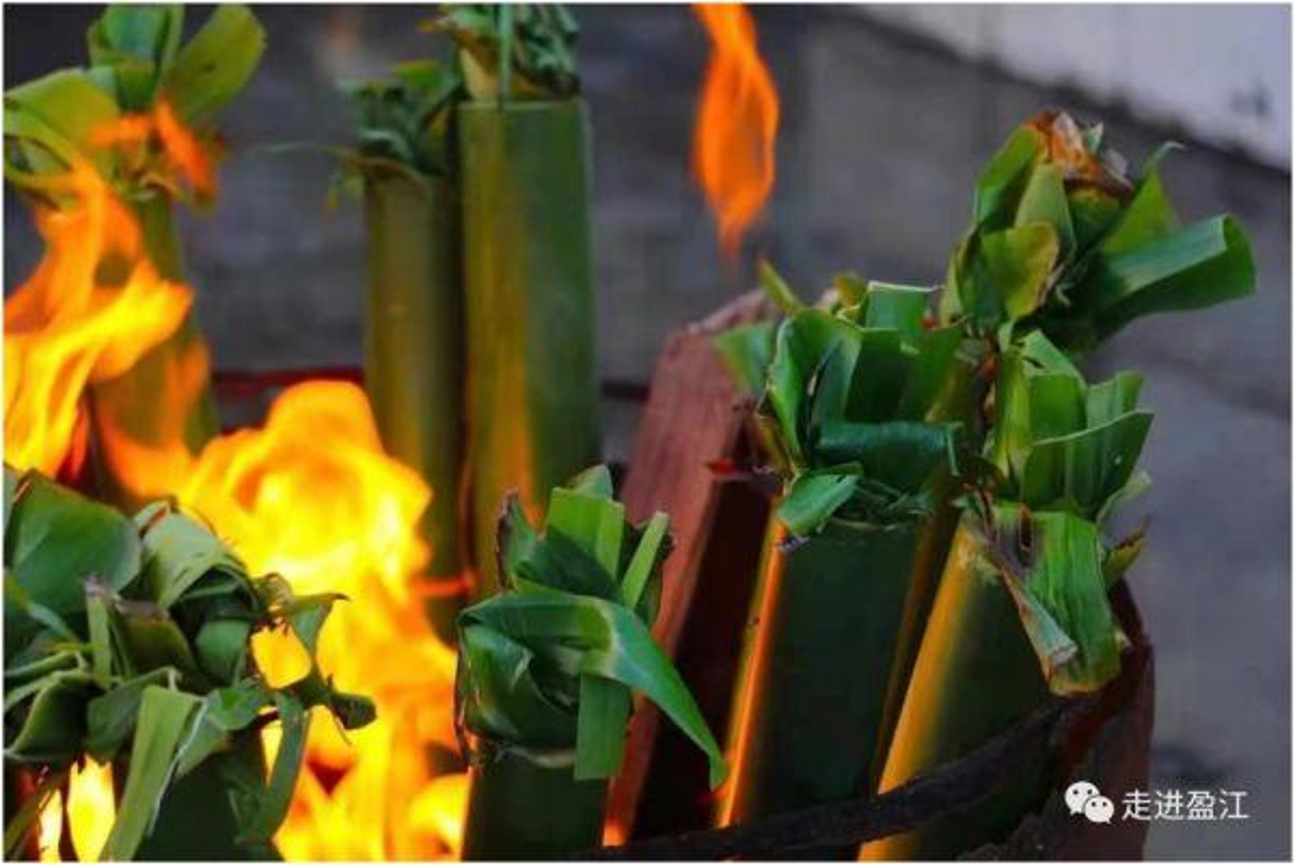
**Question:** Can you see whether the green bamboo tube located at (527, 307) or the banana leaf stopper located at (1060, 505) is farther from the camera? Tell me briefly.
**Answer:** the green bamboo tube

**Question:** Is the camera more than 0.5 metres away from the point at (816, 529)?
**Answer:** Yes.

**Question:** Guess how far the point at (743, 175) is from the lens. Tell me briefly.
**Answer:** About 1.5 metres.

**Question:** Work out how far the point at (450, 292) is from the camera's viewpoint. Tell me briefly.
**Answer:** Roughly 1.3 metres.

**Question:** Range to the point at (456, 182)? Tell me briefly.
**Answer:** Estimated at 1.3 metres.

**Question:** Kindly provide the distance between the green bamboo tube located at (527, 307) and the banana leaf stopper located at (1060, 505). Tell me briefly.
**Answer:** I get 0.4 metres.

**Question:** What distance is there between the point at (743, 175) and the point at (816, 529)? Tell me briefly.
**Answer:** About 0.5 metres, straight-line.

